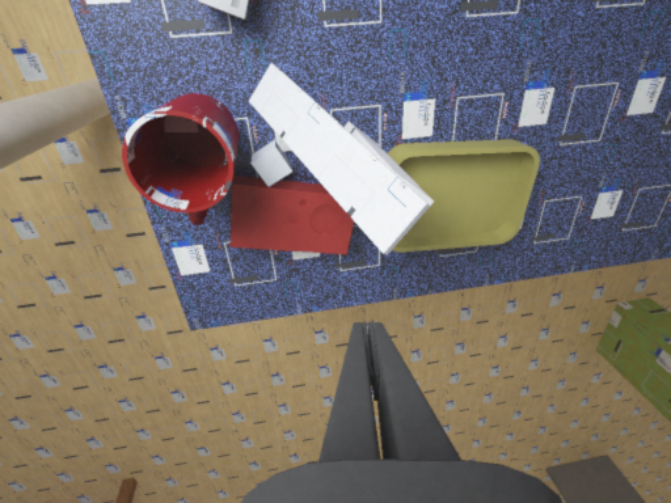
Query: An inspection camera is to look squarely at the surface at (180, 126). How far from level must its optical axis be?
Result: 90°
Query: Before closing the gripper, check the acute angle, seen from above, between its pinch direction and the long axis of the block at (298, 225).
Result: 10°
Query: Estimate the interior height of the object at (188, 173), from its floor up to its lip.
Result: 111mm
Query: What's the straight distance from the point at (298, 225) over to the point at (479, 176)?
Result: 244mm
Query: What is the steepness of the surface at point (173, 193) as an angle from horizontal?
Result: 89°
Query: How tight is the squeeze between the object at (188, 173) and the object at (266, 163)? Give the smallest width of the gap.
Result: 18mm
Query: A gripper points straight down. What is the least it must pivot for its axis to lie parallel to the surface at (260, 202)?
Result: 90°
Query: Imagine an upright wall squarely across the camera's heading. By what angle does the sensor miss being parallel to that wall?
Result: 58°
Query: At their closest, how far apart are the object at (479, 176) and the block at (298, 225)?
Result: 35mm
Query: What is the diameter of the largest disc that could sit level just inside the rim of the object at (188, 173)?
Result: 79mm
